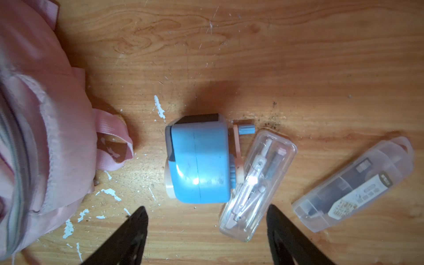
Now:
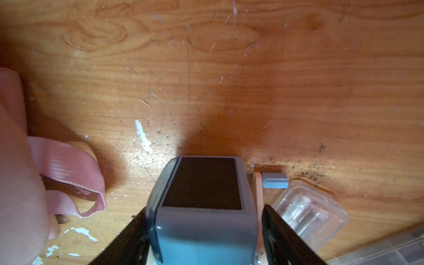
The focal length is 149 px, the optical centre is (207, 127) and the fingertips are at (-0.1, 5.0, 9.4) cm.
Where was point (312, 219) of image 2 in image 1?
[276, 156]
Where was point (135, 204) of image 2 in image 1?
[152, 161]
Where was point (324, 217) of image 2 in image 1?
[283, 153]
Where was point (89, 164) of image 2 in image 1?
[123, 127]
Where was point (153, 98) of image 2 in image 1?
[166, 79]
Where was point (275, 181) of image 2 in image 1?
[246, 127]
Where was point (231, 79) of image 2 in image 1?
[212, 63]
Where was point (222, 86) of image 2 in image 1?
[207, 68]
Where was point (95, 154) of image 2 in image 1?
[126, 123]
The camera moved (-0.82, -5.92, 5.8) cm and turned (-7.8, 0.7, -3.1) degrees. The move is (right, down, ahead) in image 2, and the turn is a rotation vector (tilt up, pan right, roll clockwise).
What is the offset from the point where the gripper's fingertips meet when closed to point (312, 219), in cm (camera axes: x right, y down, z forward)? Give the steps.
In image 1: (276, 156)
Lens distortion: small
Corrected for the turn = (276, 156) rotated by (7.8, -0.7, 3.1) degrees = (271, 139)
Disparity in y = 139 − 219 = -80 px
Pixels from centre = 139 − 127 = 12 px
Depth = (focal length × move down − pixels from centre × move ahead) / disparity = (149 × (-5.92) − 12 × 5.8) / (-80) = (-882.08 − 69.6) / (-80) = -951.68 / (-80) = 11.9 cm
Right of the camera ≈ 8.5 cm
Down from the camera ≈ 6.9 cm
From the fingertips = (right, down, depth) − fingertips = (8.5, 6.9, 11.9) − (-0.1, 5.0, 9.4) = (8.6, 1.9, 2.5) cm
If I closed now, would that point be between the fingertips? no
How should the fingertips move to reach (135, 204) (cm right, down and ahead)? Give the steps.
In image 1: (152, 161)
Lens distortion: small
Corrected for the turn = (152, 161) rotated by (7.8, -0.7, 3.1) degrees = (150, 137)
Disparity in y = 137 − 204 = -67 px
Pixels from centre = 137 − 127 = 10 px
Depth = (focal length × move down − pixels from centre × move ahead) / disparity = (149 × (-5.92) − 10 × 5.8) / (-67) = (-882.08 − 58) / (-67) = -940.08 / (-67) = 14.0 cm
Right of the camera ≈ -6.8 cm
Down from the camera ≈ 6.7 cm
From the fingertips = (right, down, depth) − fingertips = (-6.8, 6.7, 14.0) − (-0.1, 5.0, 9.4) = (-6.7, 1.7, 4.6) cm
If I closed now, would that point be between the fingertips? no
